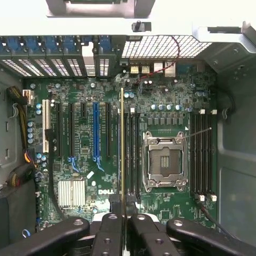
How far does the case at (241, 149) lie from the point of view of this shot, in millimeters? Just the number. 305
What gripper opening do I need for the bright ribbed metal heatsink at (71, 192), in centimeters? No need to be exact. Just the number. 4
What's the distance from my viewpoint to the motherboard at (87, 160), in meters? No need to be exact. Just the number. 0.36
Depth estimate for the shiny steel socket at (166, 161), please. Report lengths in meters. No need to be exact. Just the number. 0.36
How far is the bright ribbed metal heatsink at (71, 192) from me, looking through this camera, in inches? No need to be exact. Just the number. 14
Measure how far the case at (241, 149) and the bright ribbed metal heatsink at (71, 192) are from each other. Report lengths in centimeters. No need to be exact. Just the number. 27
